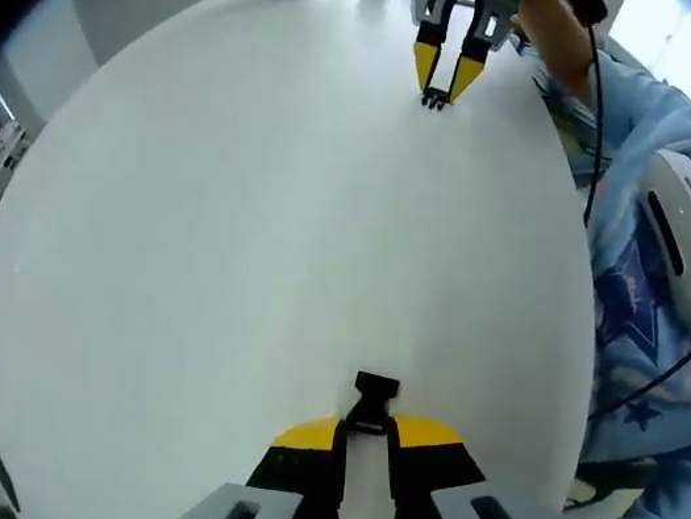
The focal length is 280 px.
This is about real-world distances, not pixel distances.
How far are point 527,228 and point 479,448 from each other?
147mm

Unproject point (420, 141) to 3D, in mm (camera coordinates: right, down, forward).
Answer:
(56, -92, 196)

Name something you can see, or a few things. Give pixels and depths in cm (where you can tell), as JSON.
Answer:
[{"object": "black cable", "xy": [599, 119]}, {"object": "white gadget", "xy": [689, 241]}, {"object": "white desk", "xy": [254, 221], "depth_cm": 16.6}]

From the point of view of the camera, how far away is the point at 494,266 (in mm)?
153

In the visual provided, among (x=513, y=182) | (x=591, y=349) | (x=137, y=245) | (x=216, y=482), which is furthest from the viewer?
(x=513, y=182)

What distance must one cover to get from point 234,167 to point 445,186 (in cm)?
14.9

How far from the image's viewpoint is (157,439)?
11.0 cm

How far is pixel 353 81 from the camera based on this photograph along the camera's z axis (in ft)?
0.77

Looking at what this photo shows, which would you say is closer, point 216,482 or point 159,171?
point 216,482

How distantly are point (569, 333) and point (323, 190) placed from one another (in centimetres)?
18.9

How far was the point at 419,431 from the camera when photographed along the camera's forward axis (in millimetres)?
82

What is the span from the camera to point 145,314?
0.14 metres

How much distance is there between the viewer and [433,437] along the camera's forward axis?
76 millimetres

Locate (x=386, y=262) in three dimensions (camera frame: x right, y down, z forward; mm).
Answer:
(23, 2, 154)

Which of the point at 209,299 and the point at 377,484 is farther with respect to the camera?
the point at 209,299

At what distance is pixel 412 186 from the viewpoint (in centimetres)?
17.7

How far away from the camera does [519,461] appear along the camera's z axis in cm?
10.4
